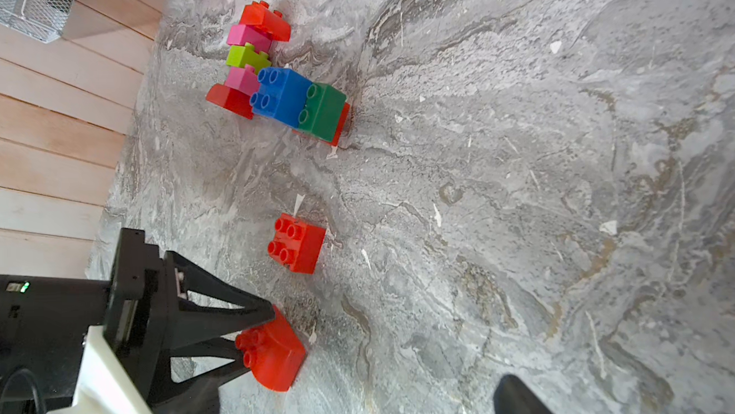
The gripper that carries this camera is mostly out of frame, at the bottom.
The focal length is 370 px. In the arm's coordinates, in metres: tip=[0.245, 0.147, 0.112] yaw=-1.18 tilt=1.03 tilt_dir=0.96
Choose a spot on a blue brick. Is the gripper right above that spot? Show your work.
Blue brick: at (278, 99)
Spot straight below the gripper: (516, 370)
Gap right in the picture ≈ -0.112 m
Gap up in the picture ≈ 0.148 m
Picture right, in the arm's axes = (cos(yaw), sin(yaw)) = (cos(-1.18), sin(-1.18)) = (0.381, -0.925)
Picture up, in the arm's axes = (-sin(yaw), cos(yaw)) = (0.925, 0.381)
Move = gap right × picture right + gap up × picture up = -0.112 × (0.381, -0.925) + 0.148 × (0.925, 0.381) = (0.094, 0.160) m
New position = tip + move = (0.245, 0.147) + (0.094, 0.160) = (0.339, 0.307) m
Distance to move = √(0.094² + 0.160²) = 0.186 m
Lined up (within 0.02 m)? 0.186 ≥ 0.02, so no
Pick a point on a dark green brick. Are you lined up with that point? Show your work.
Dark green brick: at (320, 118)
Spot straight below the gripper: (516, 370)
Gap right in the picture ≈ -0.096 m
Gap up in the picture ≈ 0.139 m
Picture right, in the arm's axes = (cos(yaw), sin(yaw)) = (cos(-1.18), sin(-1.18)) = (0.381, -0.925)
Picture up, in the arm's axes = (-sin(yaw), cos(yaw)) = (0.925, 0.381)
Move = gap right × picture right + gap up × picture up = -0.096 × (0.381, -0.925) + 0.139 × (0.925, 0.381) = (0.092, 0.142) m
New position = tip + move = (0.245, 0.147) + (0.092, 0.142) = (0.337, 0.289) m
Distance to move = √(0.092² + 0.142²) = 0.169 m
Lined up (within 0.02 m)? 0.169 ≥ 0.02, so no
